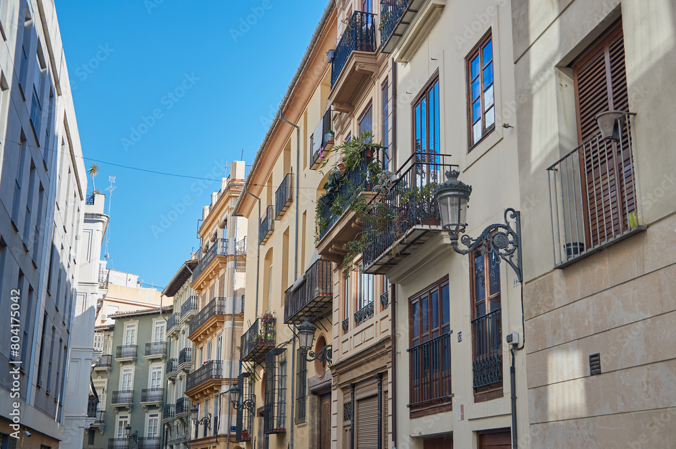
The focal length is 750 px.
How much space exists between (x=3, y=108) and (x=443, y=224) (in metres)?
10.1

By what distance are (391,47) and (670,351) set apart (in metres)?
9.10

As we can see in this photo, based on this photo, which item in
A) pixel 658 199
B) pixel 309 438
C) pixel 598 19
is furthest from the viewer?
pixel 309 438

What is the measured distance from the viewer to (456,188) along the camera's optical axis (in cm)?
837

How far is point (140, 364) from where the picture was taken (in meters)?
61.0

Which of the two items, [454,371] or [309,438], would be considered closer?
[454,371]

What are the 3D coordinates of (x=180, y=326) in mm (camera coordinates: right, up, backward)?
(-11183, -7287, -53094)

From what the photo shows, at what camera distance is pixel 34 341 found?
19.9 metres

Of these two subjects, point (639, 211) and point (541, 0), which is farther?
point (541, 0)

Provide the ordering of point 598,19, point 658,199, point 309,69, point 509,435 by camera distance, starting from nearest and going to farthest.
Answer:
1. point 658,199
2. point 598,19
3. point 509,435
4. point 309,69

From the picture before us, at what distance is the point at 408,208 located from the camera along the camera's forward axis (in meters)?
11.3

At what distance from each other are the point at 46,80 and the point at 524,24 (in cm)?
1524

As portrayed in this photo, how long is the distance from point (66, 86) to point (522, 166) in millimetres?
18997

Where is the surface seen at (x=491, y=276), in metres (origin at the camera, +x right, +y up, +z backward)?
(2.03, -0.68, -9.87)

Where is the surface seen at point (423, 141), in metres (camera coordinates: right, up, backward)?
(1.46, 1.42, -12.77)

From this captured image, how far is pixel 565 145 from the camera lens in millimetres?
8164

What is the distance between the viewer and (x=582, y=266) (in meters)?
7.45

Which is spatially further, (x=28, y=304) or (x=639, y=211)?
(x=28, y=304)

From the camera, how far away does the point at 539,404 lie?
26.3 feet

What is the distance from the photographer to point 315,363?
64.2ft

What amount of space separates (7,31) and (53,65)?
6.72 metres

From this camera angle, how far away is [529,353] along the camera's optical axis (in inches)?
327

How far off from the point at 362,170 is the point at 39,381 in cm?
1255
